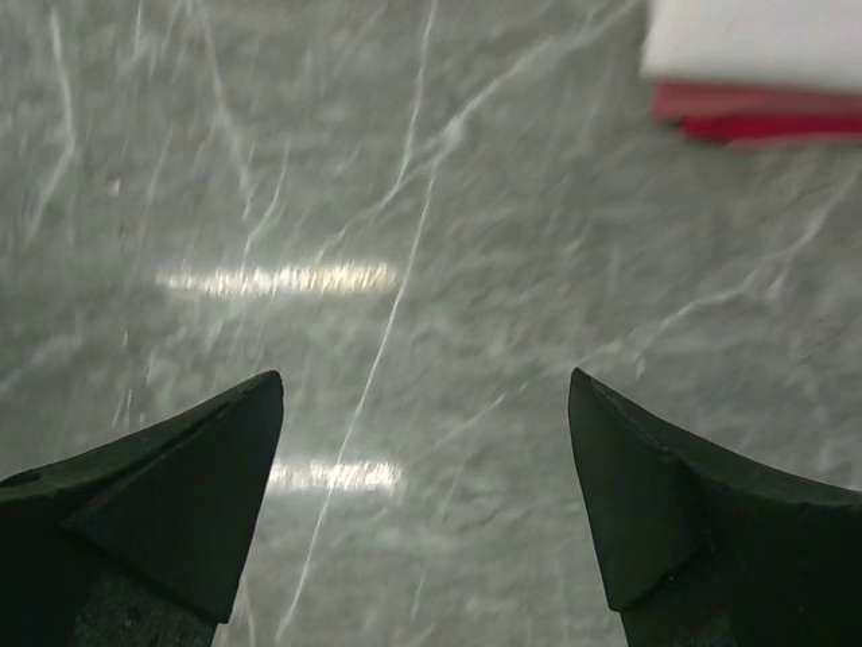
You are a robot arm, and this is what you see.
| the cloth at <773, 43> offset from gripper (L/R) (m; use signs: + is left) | -0.156 |
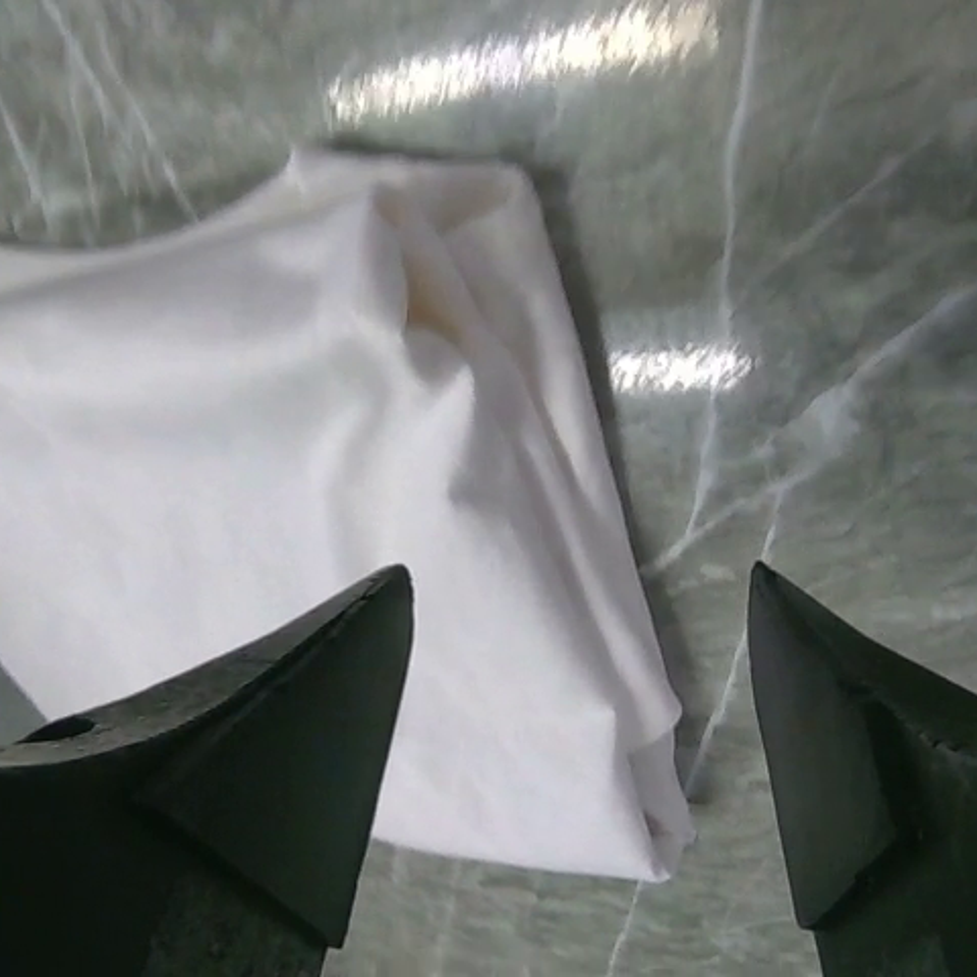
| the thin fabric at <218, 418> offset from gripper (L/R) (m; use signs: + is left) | +0.086 |
